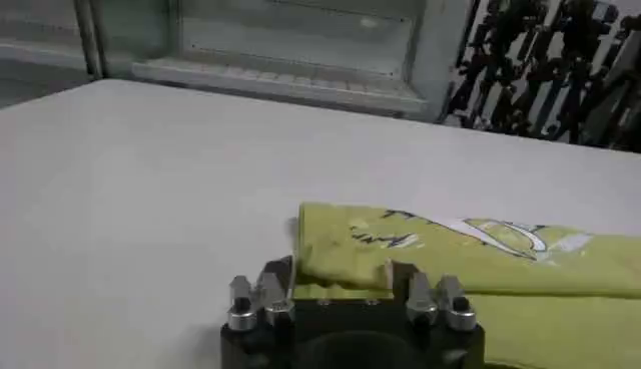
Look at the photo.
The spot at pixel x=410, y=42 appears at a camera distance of 1.250 metres.
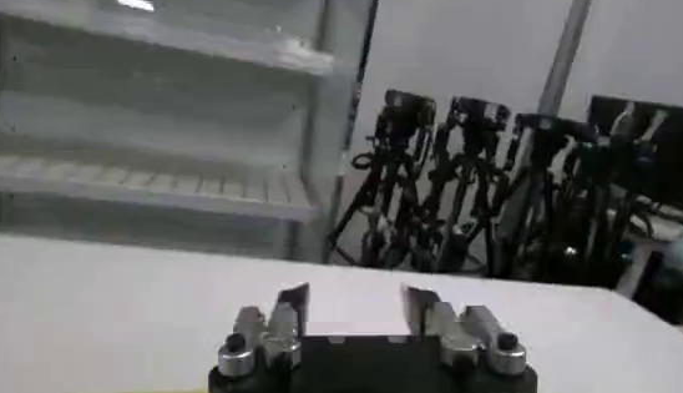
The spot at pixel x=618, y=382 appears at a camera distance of 0.468 metres.
